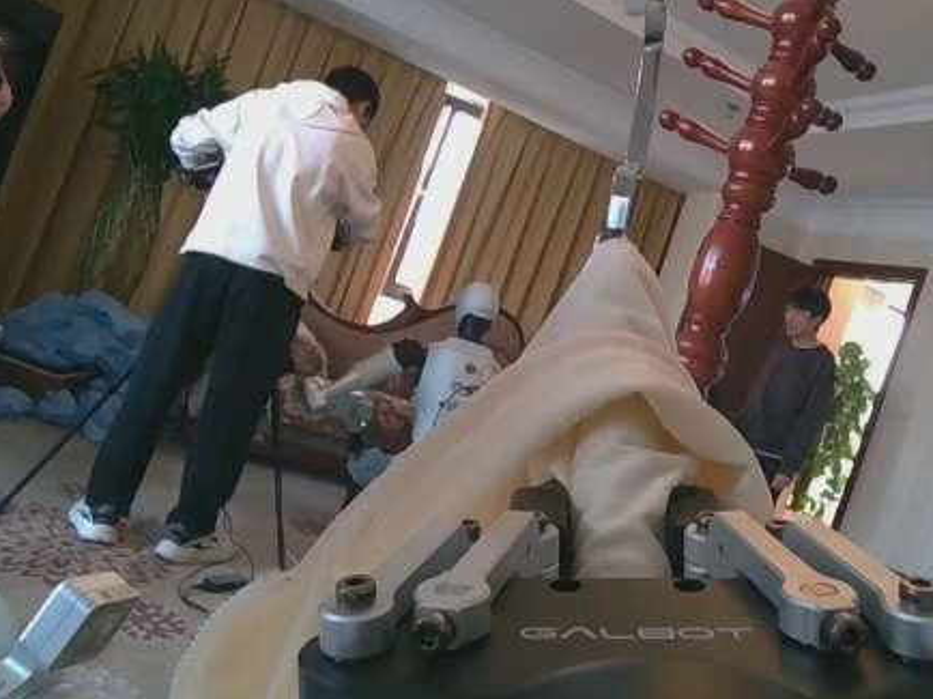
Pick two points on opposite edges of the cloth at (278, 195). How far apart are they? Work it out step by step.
Physical size ≈ 60.7 cm
Endpoints: (266, 91), (289, 286)
Apparent size = √((289 - 266)² + (286 - 91)²) = 196 px
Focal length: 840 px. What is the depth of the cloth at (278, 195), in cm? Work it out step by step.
Distance from the camera = focal length · physical size / apparent size = 840 · 60.7 / 196 = 260.1 cm
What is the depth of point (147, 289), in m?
4.36
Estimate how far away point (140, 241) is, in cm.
434.5
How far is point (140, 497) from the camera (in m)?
2.90
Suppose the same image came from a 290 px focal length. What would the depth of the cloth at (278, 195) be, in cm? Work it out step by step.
Distance from the camera = focal length · physical size / apparent size = 290 · 60.7 / 196 = 89.8 cm
